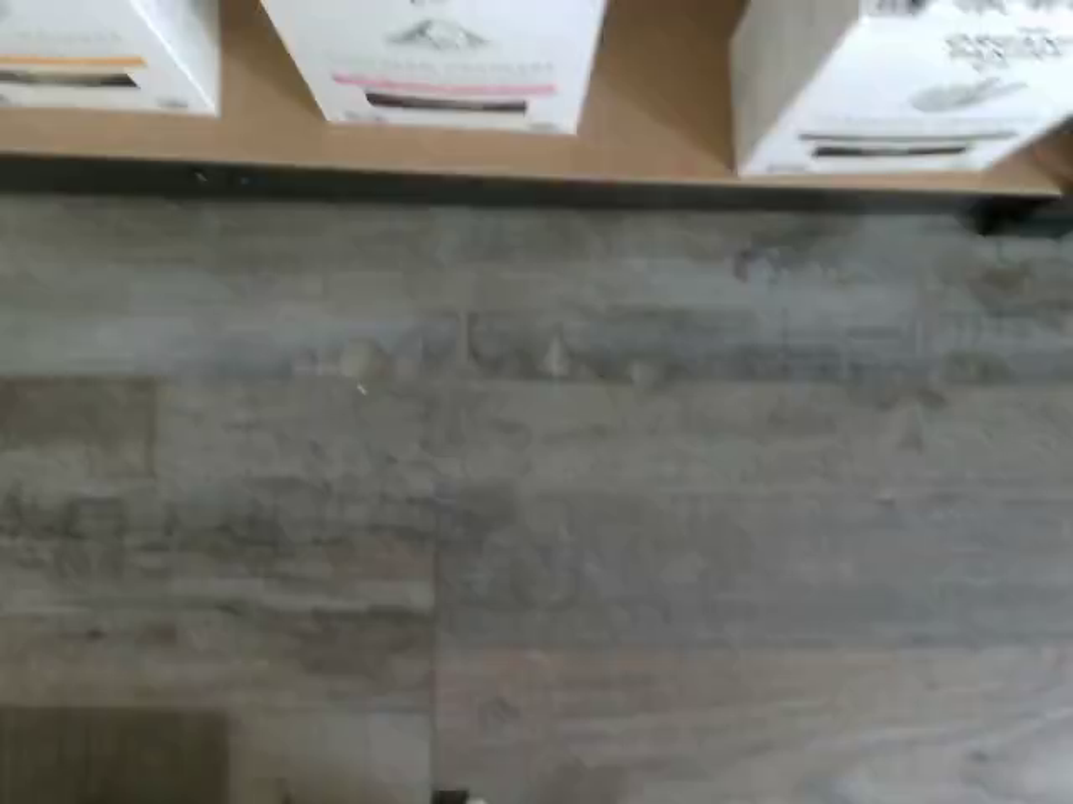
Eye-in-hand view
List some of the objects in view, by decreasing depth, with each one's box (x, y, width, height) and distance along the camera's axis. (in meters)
- wooden shelf: [0, 0, 1060, 196], 0.492 m
- white cardboard box: [0, 0, 221, 114], 0.415 m
- white cardboard box: [262, 0, 343, 134], 0.398 m
- white cardboard box: [731, 0, 342, 176], 0.368 m

